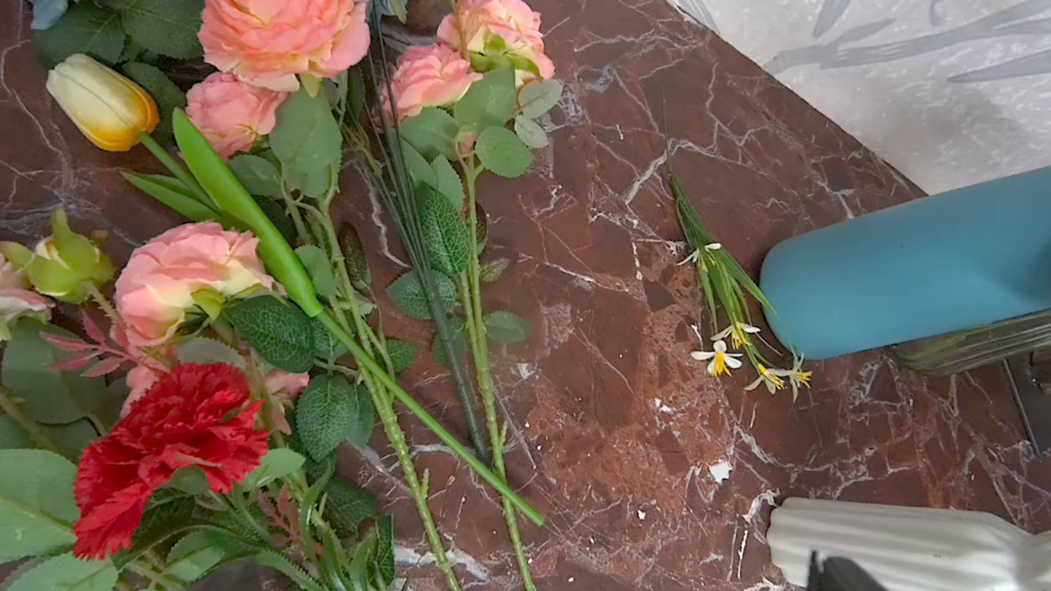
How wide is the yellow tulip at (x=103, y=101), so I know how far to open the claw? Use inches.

1.2 in.

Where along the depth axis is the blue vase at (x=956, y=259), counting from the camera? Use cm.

35.3 cm.

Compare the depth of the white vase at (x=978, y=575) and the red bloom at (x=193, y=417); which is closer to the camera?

The red bloom.

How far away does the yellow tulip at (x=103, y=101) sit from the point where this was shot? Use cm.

26.5 cm.

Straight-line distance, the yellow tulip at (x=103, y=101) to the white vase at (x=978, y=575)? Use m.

0.500 m.

